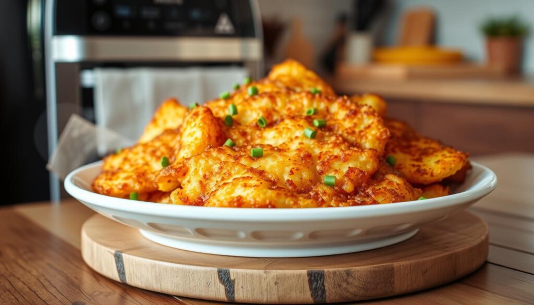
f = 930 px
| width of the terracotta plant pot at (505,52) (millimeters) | 125 |
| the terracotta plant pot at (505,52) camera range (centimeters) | 257.0 |
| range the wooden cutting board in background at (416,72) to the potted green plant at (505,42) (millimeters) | 302 |
